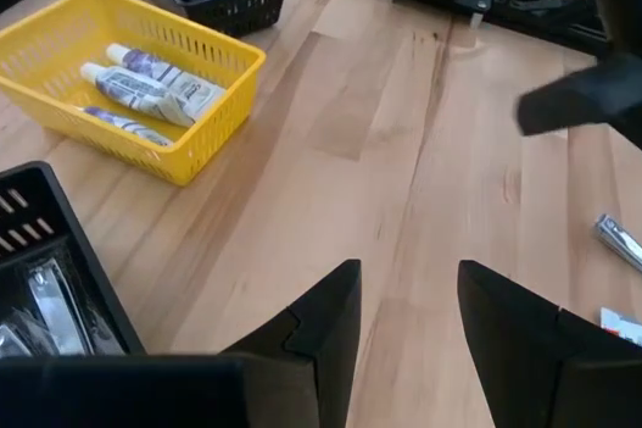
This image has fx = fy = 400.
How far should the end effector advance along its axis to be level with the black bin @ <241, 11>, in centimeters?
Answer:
29.5 cm.
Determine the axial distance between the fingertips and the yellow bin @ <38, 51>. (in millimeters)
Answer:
197 mm.
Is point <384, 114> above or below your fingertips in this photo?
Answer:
Above.
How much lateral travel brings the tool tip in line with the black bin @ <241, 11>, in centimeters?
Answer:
Left: 13.2 cm.
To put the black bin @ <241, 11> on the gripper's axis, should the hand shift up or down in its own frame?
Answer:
Up.
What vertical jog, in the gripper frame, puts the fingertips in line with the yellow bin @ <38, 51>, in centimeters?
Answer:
Up: 6.7 cm.
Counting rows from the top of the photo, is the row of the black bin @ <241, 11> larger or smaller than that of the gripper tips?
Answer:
Smaller.
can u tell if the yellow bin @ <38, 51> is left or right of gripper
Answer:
Left.
